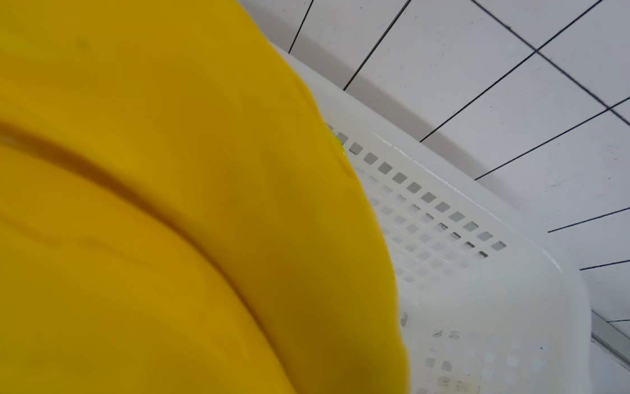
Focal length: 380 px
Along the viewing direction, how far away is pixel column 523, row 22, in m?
0.251 m

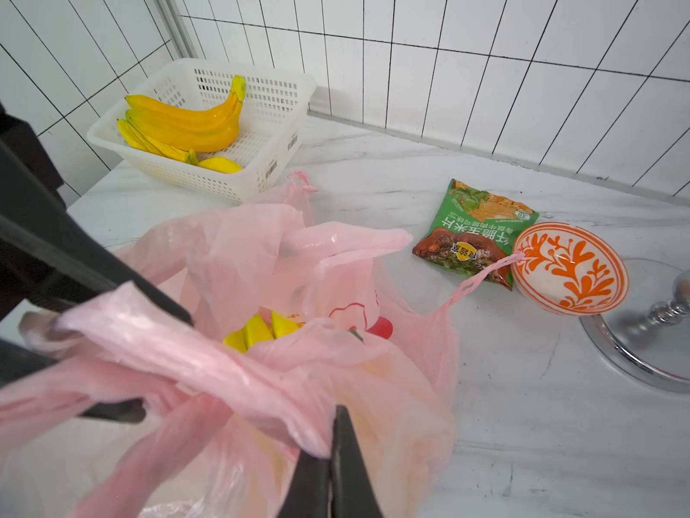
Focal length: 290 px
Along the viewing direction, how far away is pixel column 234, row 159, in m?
0.567 m

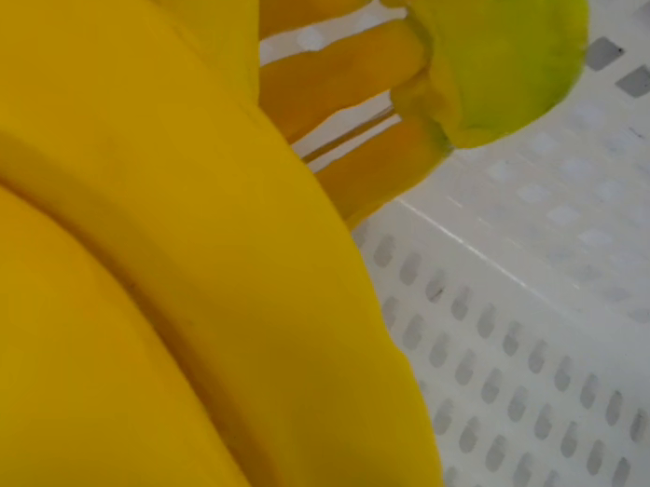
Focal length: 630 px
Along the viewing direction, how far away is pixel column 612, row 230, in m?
0.208 m

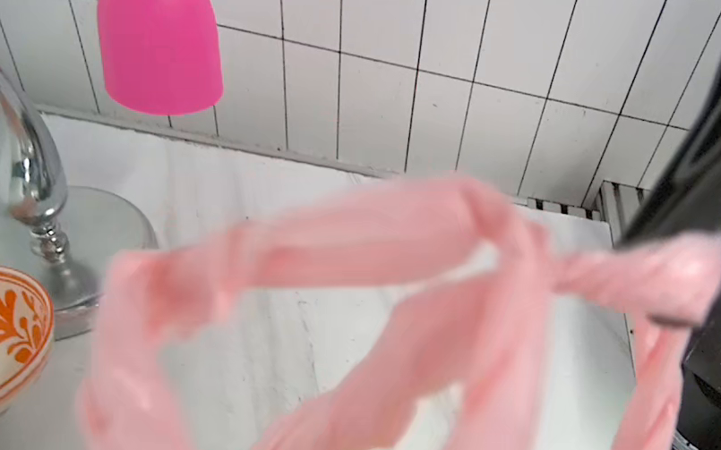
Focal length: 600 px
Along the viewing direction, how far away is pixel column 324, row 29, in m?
0.631 m

